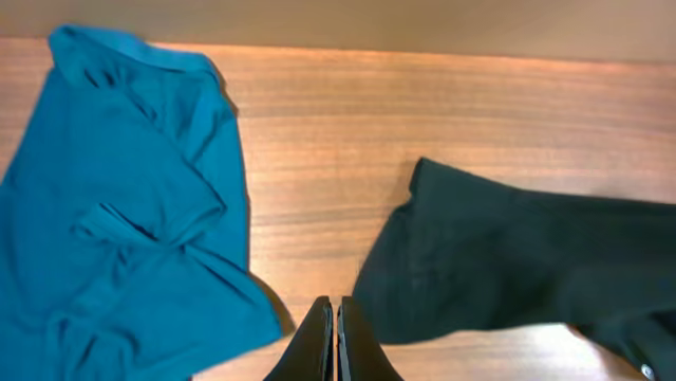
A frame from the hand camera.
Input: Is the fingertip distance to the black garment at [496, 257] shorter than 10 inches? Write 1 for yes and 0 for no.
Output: 0
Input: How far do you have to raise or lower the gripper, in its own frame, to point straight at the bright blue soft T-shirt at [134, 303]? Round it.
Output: 19 centimetres down.
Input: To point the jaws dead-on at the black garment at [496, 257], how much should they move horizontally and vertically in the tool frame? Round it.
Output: 19 centimetres right, 18 centimetres down.
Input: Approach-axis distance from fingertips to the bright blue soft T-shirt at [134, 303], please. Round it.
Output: 20 centimetres forward.
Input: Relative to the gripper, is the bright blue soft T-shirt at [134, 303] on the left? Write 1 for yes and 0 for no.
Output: 1
